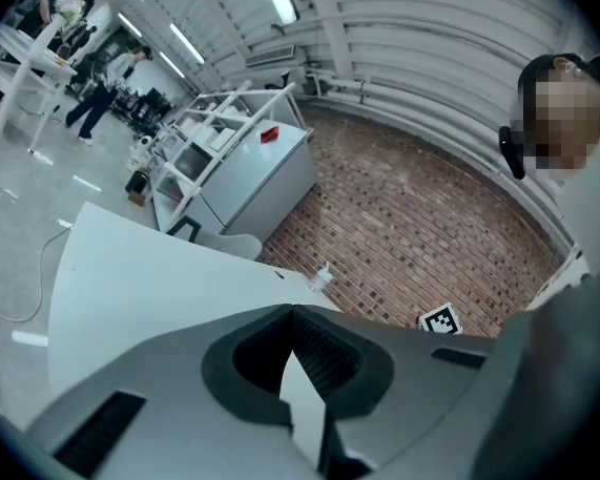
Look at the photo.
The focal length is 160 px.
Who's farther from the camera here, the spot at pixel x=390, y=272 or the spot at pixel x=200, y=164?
The spot at pixel x=200, y=164.
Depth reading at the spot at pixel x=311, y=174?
~4.3 feet.
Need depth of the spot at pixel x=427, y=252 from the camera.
~3.5 feet.
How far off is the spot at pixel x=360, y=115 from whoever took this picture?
~5.1 feet.
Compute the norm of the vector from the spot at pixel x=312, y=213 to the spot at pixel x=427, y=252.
~3.3 feet.
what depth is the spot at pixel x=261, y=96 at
~4.2 feet.
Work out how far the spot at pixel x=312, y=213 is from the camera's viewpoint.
~4.7 feet.
